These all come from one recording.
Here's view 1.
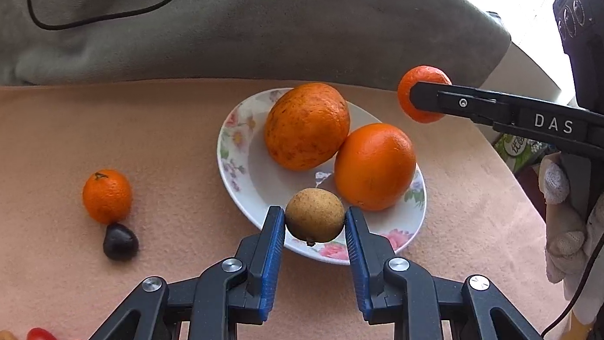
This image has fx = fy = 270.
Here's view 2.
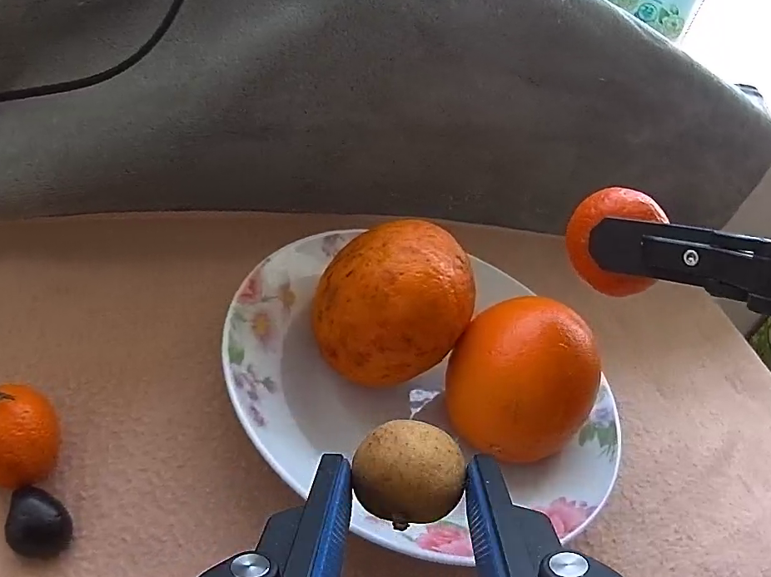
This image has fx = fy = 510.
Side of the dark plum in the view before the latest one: left.
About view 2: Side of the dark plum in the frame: left.
